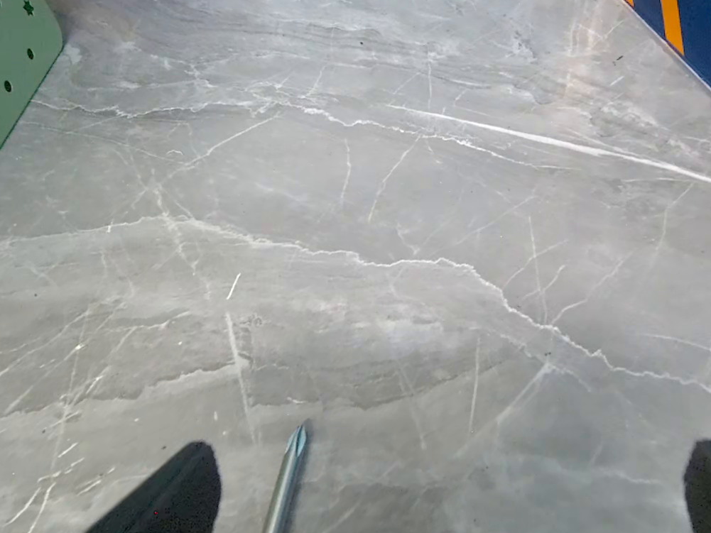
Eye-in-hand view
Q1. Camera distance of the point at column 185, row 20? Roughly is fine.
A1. Approx. 35 cm

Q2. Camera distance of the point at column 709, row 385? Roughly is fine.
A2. Approx. 16 cm

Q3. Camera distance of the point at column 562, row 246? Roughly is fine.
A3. Approx. 20 cm

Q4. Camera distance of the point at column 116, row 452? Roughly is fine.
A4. Approx. 19 cm

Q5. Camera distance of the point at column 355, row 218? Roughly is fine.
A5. Approx. 23 cm

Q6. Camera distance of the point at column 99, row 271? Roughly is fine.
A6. Approx. 23 cm

